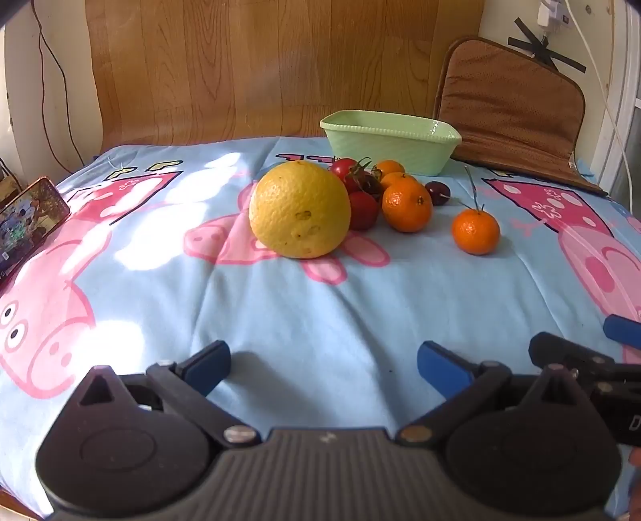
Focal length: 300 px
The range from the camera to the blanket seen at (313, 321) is 16.5 cm.
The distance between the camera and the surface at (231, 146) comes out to 42.0 cm.
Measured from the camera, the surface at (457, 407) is 6.8 cm away.
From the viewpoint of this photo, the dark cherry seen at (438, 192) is 26.3 cm away.
